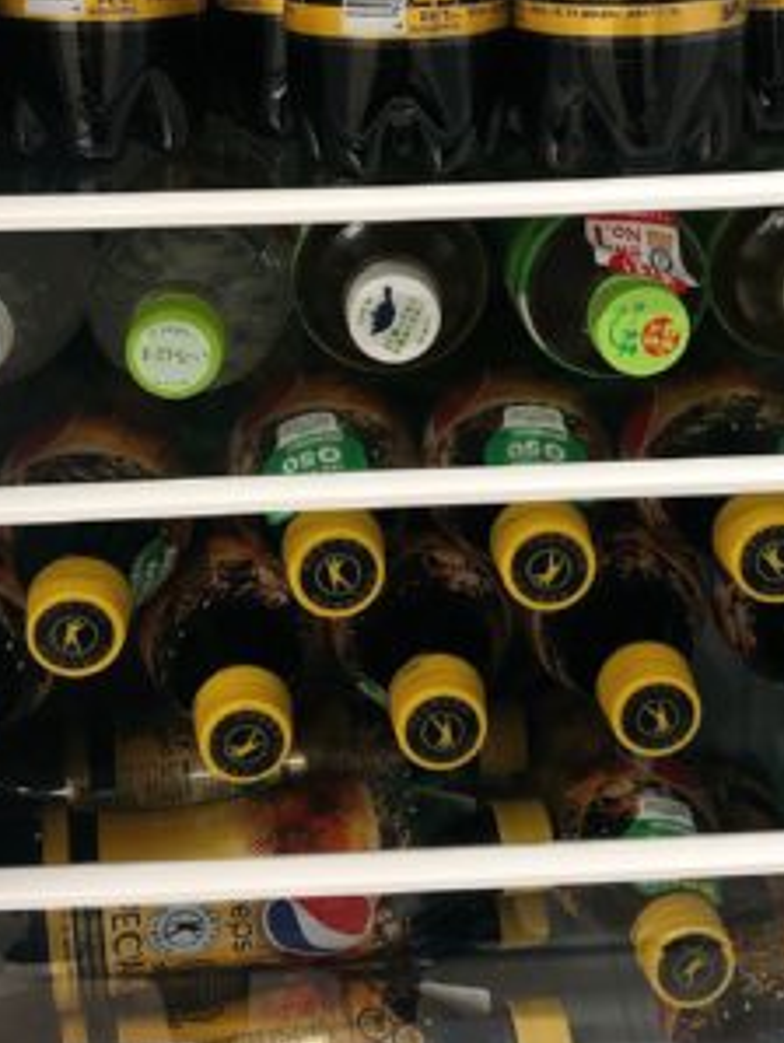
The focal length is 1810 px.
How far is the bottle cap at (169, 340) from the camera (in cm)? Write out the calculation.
Opposite edges: (174, 291), (174, 402)
Real size ≈ 3.3 cm
Size in the image = 402 - 291 = 111 px
Distance from the camera = focal length × real size / size in the image = 1810 × 3.3 / 111 = 53.8 cm
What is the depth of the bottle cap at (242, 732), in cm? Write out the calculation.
Opposite edges: (242, 663), (242, 786)
Real size ≈ 3.8 cm
Size in the image = 786 - 663 = 123 px
Distance from the camera = focal length × real size / size in the image = 1810 × 3.8 / 123 = 55.9 cm
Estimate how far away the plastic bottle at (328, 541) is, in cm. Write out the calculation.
Opposite edges: (325, 375), (325, 624)
Real size ≈ 9.0 cm
Size in the image = 624 - 375 = 249 px
Distance from the camera = focal length × real size / size in the image = 1810 × 9.0 / 249 = 65.4 cm
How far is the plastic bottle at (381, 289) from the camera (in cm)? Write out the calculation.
Opposite edges: (295, 295), (490, 295)
Real size ≈ 7.2 cm
Size in the image = 490 - 295 = 195 px
Distance from the camera = focal length × real size / size in the image = 1810 × 7.2 / 195 = 66.8 cm
